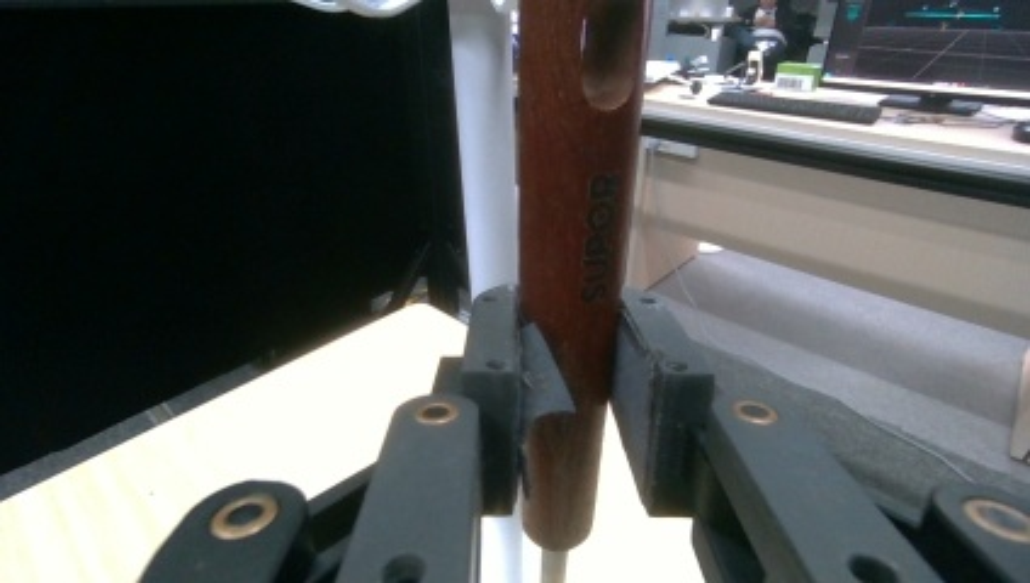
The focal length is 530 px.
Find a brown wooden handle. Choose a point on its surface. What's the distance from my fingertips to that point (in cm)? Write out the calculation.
Where the fingertips would meet: pixel (555, 322), depth ≈ 11.2 cm
Brown wooden handle: pixel (596, 171), depth ≈ 8.2 cm
Forward = object depth − fingertip depth = 8.2 − 11.2 = -3.0 cm
Right of the fingertips ≈ 0.4 cm
Down from the fingertips ≈ -2.5 cm
Total distance = √(forward² + right² + down²) = √((-3.0)² + 0.4² + (-2.5)²) = 3.9 cm
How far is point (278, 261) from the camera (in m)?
1.390
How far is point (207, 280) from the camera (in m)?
1.270
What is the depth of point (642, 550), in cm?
45.0
